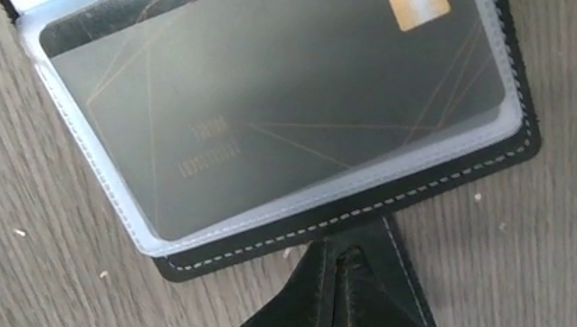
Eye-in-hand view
Between pixel (375, 157) and pixel (443, 317), the one that lies farther from the camera is pixel (443, 317).
Pixel (122, 150) has a depth from the camera of 5.3 inches.
Looking through the camera, pixel (495, 150) is about 5.3 inches away.
The distance between the lens and pixel (53, 204) is 6.2 inches.
From the lens, pixel (57, 291) is about 6.7 inches away.
Pixel (309, 221) lies at roughly 5.7 inches from the camera.
